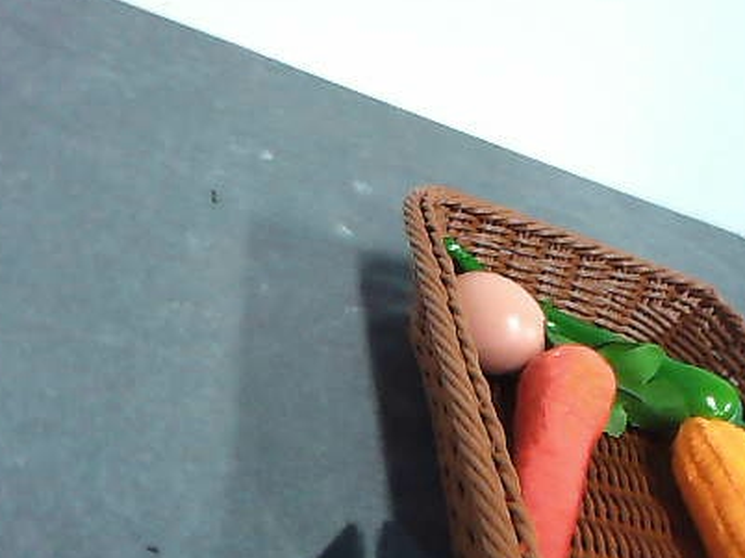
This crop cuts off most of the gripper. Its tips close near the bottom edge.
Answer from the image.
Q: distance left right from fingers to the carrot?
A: 7.7 cm right, approximately.
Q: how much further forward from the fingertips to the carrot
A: Approx. 20.6 cm.
